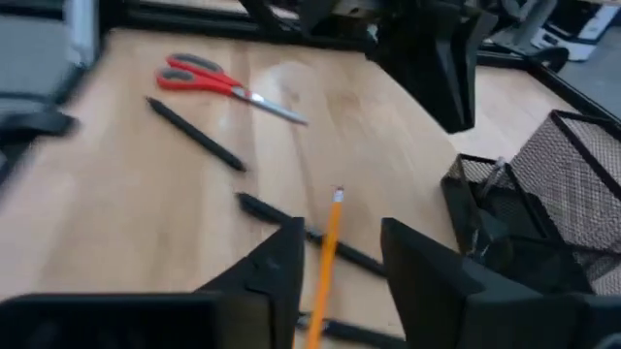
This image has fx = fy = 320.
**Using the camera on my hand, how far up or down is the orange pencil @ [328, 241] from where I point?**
In the end effector frame, the vertical misalignment between the approach axis and the orange pencil @ [328, 241] is 7.8 cm down.

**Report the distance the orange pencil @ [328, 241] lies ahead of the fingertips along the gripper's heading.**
The forward distance from the fingertips along the approach axis to the orange pencil @ [328, 241] is 11.3 cm.

